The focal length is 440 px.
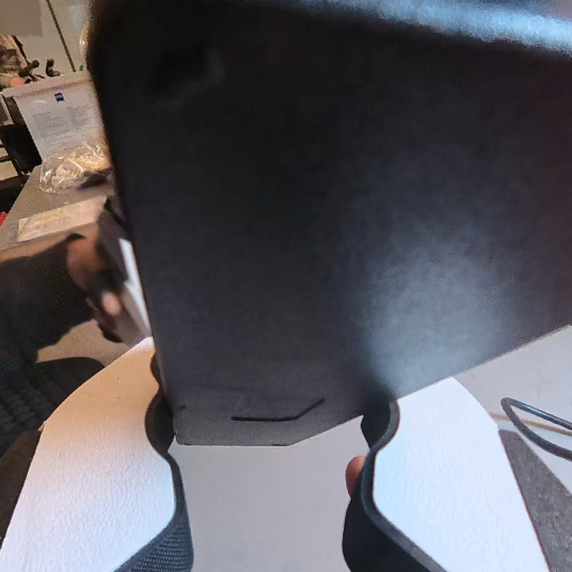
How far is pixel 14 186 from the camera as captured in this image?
319.3 cm

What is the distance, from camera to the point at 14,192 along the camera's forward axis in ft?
10.528

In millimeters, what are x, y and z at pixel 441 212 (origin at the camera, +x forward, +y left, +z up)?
(46, -15, 7)

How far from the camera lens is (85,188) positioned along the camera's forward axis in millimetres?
1112

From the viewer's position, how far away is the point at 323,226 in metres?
0.047

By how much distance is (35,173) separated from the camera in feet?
5.038

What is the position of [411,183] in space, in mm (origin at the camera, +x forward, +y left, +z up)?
(43, -11, 9)

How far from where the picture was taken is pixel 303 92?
3.6cm

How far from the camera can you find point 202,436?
0.391ft

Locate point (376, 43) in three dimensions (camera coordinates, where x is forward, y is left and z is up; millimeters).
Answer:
(34, -6, 16)

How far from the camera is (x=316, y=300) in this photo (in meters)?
0.059

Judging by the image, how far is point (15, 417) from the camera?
37.4 cm
